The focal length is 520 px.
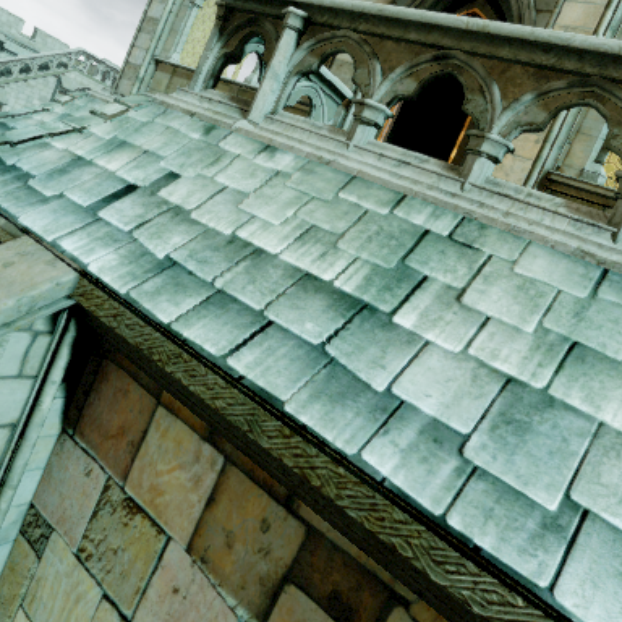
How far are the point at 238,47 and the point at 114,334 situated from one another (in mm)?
3023

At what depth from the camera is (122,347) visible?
3.44m

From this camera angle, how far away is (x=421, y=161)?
11.9ft

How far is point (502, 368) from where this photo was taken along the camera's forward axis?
2.49 m

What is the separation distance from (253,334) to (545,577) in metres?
1.71

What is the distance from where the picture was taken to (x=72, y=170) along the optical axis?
14.3 ft

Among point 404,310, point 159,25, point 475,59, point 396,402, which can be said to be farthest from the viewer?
point 159,25

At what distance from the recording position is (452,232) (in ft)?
10.2

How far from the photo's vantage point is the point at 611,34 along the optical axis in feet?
16.5

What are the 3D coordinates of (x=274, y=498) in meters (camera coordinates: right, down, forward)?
(-0.19, 1.00, 2.92)

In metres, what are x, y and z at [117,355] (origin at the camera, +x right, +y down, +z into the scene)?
(-1.32, 0.29, 3.72)

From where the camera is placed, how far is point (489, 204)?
10.7 feet

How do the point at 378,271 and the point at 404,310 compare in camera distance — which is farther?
the point at 378,271

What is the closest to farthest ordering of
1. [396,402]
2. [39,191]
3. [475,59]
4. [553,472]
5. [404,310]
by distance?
[553,472], [396,402], [404,310], [475,59], [39,191]

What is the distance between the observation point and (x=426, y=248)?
3.09 meters

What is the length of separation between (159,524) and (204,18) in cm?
843

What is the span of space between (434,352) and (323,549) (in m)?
1.15

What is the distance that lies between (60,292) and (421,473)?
2539 mm

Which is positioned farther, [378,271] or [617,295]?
[378,271]

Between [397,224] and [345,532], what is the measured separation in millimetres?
1800

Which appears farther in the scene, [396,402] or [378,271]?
[378,271]

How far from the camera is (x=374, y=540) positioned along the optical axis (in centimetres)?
232

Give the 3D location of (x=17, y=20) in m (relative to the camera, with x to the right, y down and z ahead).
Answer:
(-19.37, -19.38, 34.27)
